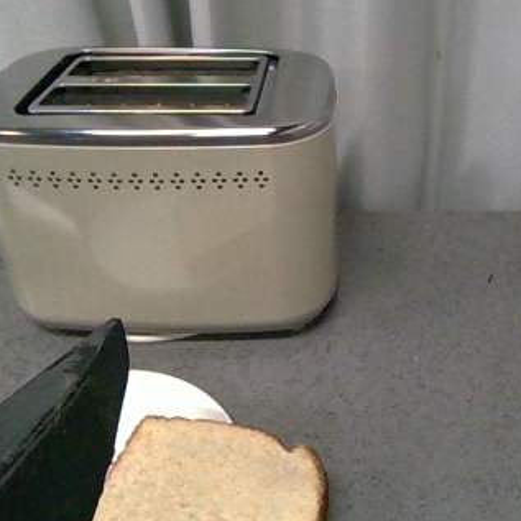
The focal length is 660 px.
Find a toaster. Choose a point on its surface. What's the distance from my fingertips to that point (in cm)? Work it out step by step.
Where the fingertips would meet: pixel (380, 337), depth: about 10.0 cm
Toaster: pixel (158, 181), depth: about 41.9 cm
Ahead = object depth - fingertip depth = 41.9 - 10.0 = 31.9 cm
Right of the fingertips: about -11.7 cm
Down from the fingertips: about -2.8 cm
Distance = sqrt(ahead^2 + right^2 + down^2) = sqrt(31.9^2 + (-11.7)^2 + (-2.8)^2) = 34.1 cm
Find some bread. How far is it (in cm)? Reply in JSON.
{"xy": [209, 498], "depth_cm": 35.9}
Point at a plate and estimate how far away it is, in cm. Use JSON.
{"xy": [152, 395], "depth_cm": 44.0}
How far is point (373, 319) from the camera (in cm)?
52.4
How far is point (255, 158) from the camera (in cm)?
41.2
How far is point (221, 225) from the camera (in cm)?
43.7
